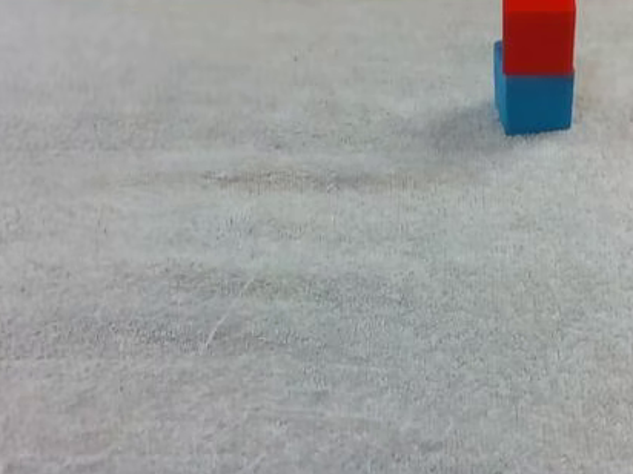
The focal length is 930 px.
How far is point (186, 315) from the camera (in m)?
0.451
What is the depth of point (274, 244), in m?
0.484
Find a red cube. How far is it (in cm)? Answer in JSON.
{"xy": [538, 0], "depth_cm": 50.0}
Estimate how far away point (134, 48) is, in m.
0.633
